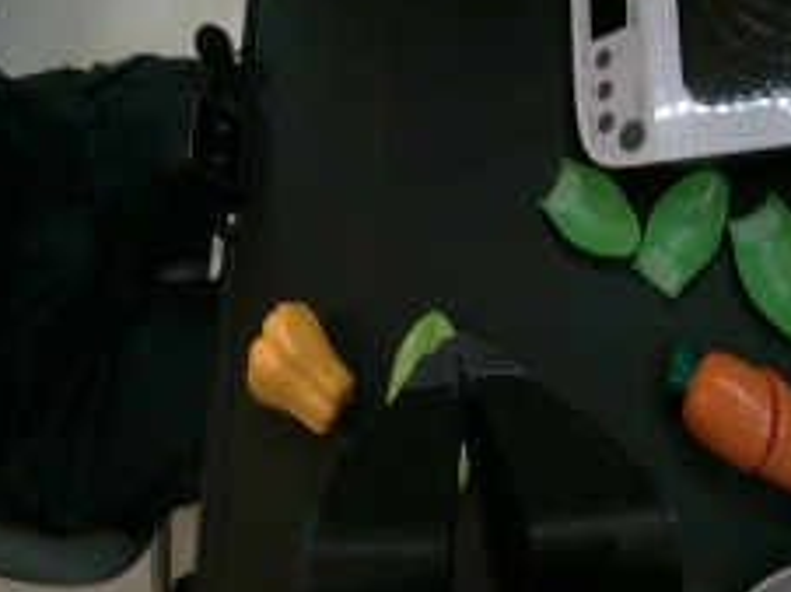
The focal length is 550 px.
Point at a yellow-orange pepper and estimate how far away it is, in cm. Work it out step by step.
Position in the image: (299, 362)
Endpoints: (257, 340), (351, 393)
Size in the image = √((351 - 257)² + (393 - 340)²) = 108 px
Physical size ≈ 6.0 cm
Depth = focal length × physical size / size in the image = 550 × 6.0 / 108 = 30.6 cm
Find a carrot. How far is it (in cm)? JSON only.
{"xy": [764, 425], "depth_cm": 23.8}
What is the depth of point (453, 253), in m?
0.340
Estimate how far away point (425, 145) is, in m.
0.366
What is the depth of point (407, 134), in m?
0.372
